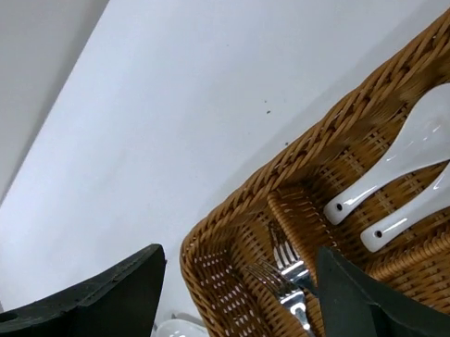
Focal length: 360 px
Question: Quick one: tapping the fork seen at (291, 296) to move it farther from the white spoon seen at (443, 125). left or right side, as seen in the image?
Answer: right

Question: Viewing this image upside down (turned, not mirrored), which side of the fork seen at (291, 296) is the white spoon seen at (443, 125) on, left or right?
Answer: left

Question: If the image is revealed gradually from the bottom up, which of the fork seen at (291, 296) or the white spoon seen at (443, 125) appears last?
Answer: the white spoon

